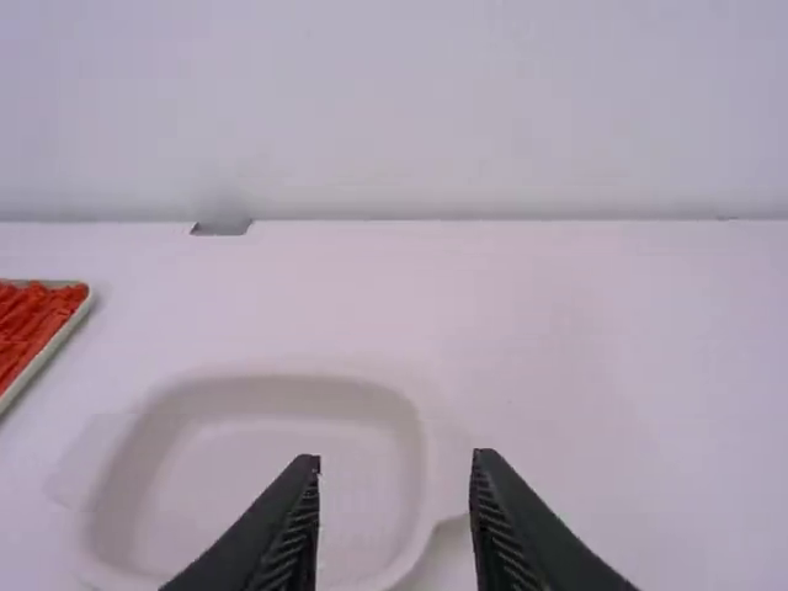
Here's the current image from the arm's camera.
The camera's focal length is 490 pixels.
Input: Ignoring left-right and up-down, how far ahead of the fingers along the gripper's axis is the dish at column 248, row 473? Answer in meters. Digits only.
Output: 0.157
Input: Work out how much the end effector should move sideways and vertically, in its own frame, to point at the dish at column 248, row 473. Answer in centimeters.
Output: 9.6 left and 16.0 down
